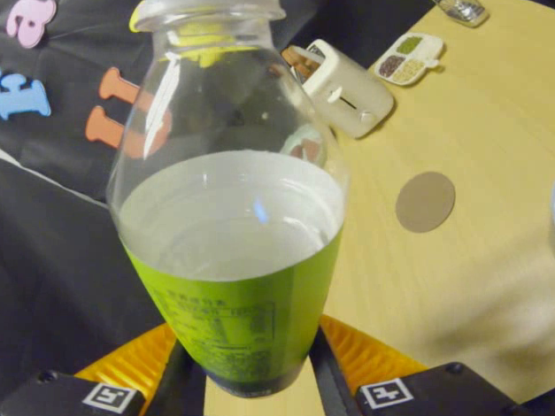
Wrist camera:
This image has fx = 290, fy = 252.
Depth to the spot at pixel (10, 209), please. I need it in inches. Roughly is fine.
27 in from the camera.
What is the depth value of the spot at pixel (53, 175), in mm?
The camera is 921 mm from the spot at pixel (53, 175).
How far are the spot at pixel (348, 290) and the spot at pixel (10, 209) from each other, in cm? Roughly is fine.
I'd say 110 cm.
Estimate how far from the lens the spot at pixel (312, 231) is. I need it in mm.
Estimated at 65 mm.
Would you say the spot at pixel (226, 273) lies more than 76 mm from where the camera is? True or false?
false
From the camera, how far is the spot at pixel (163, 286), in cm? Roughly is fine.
It's roughly 7 cm from the lens.
